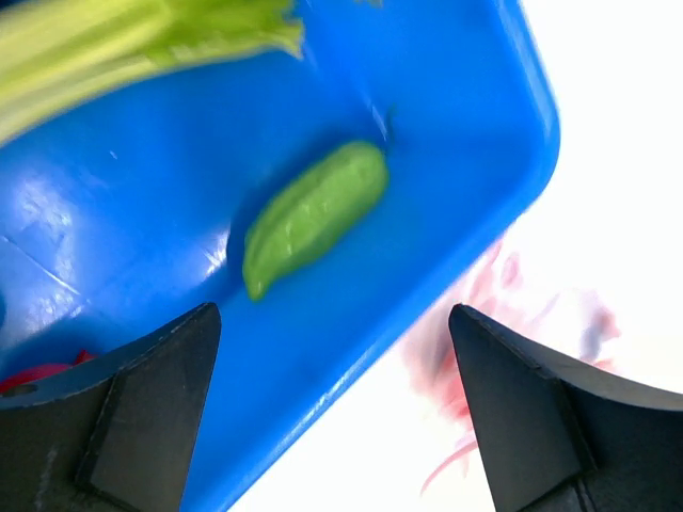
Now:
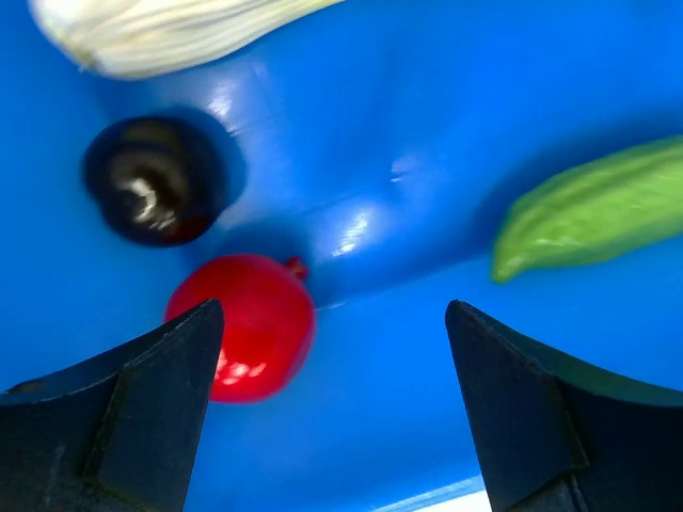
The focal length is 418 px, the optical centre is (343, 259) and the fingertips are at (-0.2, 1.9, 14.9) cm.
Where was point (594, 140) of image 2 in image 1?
[291, 162]
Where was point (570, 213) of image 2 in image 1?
[281, 228]
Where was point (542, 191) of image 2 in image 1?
[259, 218]
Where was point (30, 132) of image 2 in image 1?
out of view
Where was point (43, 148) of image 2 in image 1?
out of view
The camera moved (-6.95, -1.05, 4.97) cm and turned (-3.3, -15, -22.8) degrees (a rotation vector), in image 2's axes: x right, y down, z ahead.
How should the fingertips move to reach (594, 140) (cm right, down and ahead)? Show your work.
Match in image 1: (291, 162)
Lens distortion: small
Without the rotation = (291, 162) rotated by (3.3, 15, 22.8) degrees = (446, 144)
Disparity in x = 446 - 594 = -148 px
Pixels from centre = 446 - 343 = 103 px
Depth = (focal length × move right - pixels from centre × move ahead) / disparity = (418 × (-6.95) - 103 × 4.97) / (-148) = (-2905.1 - 511.91) / (-148) = -3417.01 / (-148) = 23.1 cm
Right of the camera ≈ 14.1 cm
Down from the camera ≈ -6.7 cm
From the fingertips = (right, down, depth) - fingertips = (14.1, -6.7, 23.1) - (-0.2, 1.9, 14.9) = (14.3, -8.6, 8.2) cm
Between the fingers? no
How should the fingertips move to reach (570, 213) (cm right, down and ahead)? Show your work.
Match in image 1: (281, 228)
Lens distortion: small
Without the rotation = (281, 228) rotated by (3.3, 15, 22.8) degrees = (410, 204)
Disparity in x = 410 - 570 = -160 px
Pixels from centre = 410 - 343 = 67 px
Depth = (focal length × move right - pixels from centre × move ahead) / disparity = (418 × (-6.95) - 67 × 4.97) / (-160) = (-2905.1 - 332.99) / (-160) = -3238.09 / (-160) = 20.2 cm
Right of the camera = (x - centre x) × depth / focal length = (570 - 343) × 20.2 / 418 = 11.0 cm
Down from the camera = (y - centre y) × depth / focal length = (213 - 259) × 20.2 / 418 = -2.2 cm
From the fingertips = (right, down, depth) - fingertips = (11.0, -2.2, 20.2) - (-0.2, 1.9, 14.9) = (11.2, -4.1, 5.3) cm
Between the fingers? no
